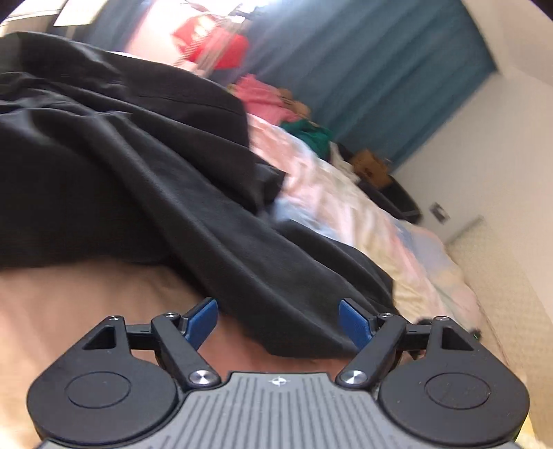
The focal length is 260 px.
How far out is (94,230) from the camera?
6.34 inches

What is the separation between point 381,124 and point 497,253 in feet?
4.43

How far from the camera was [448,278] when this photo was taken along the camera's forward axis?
100.4 cm

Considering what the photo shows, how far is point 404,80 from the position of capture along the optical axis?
161.6 cm

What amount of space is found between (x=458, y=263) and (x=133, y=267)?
174.7 centimetres

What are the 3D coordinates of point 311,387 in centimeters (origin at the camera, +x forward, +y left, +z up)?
(5.7, -0.7, -3.5)

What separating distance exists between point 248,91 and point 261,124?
94.4 cm

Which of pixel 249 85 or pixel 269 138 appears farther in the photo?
pixel 249 85

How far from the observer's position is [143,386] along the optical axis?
0.05m

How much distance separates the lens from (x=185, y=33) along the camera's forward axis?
935 mm

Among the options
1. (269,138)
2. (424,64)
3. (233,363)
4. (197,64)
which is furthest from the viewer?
(424,64)

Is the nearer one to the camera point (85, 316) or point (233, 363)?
point (85, 316)

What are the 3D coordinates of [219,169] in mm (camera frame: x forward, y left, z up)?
(257, 64, 76)

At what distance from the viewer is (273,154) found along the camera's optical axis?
1.940 ft

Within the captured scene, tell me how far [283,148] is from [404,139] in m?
1.88

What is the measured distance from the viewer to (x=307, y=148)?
759mm

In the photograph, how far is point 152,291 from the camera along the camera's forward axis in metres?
0.19

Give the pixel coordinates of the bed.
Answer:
(373, 221)
